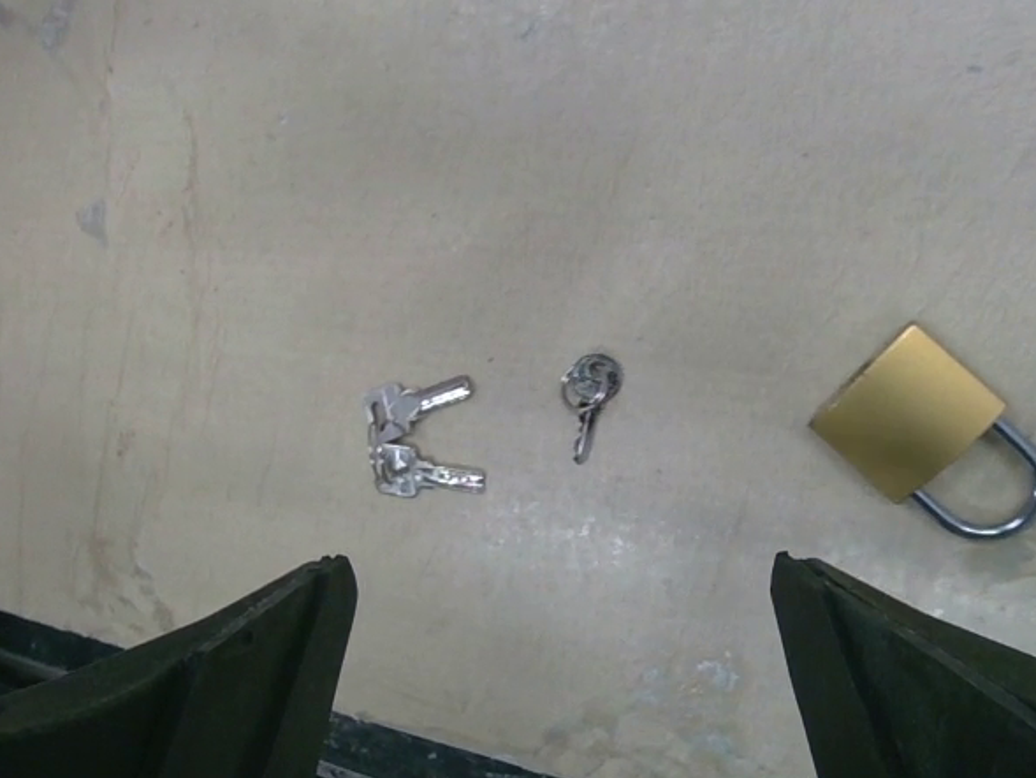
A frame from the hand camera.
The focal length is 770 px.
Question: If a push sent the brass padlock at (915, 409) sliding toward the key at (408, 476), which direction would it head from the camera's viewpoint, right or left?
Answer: Left.

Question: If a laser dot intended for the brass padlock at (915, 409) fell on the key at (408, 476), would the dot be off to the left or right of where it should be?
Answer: Left.

